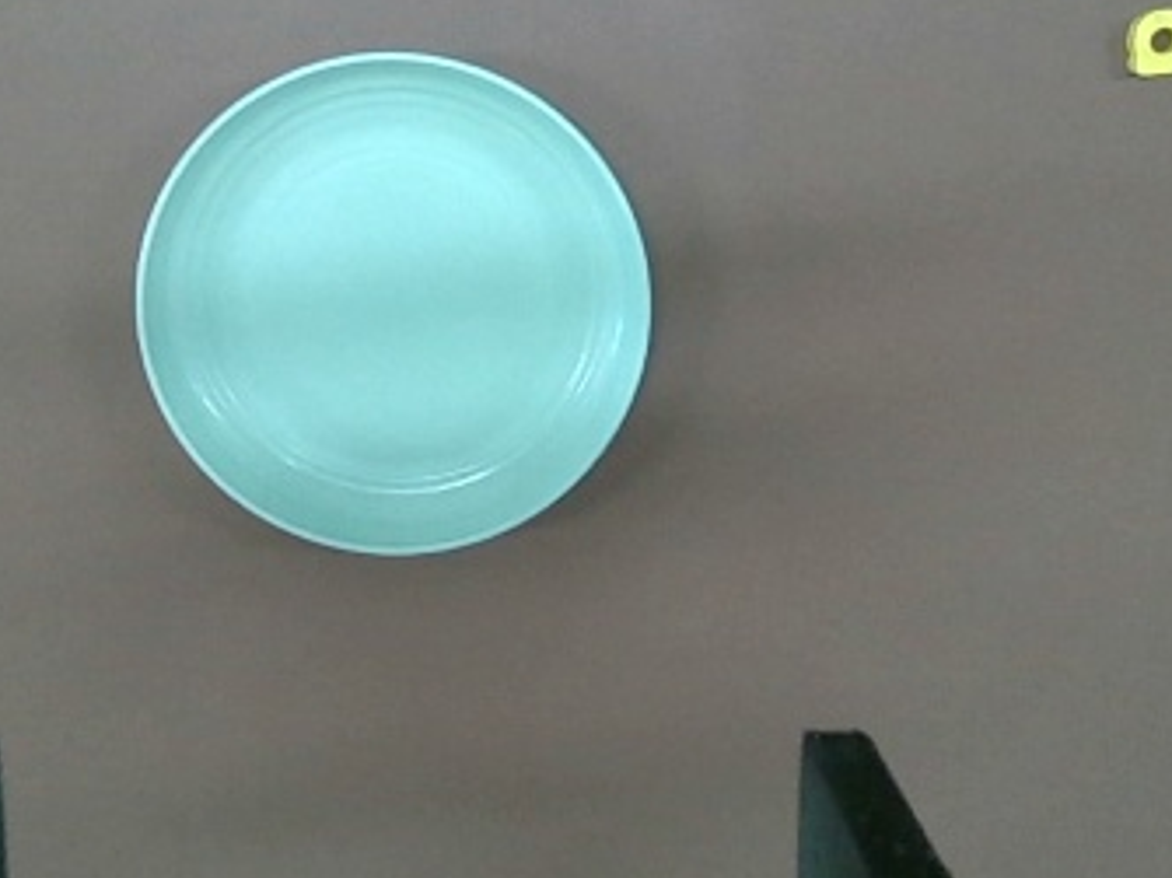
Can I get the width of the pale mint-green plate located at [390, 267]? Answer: roughly 19.5 cm
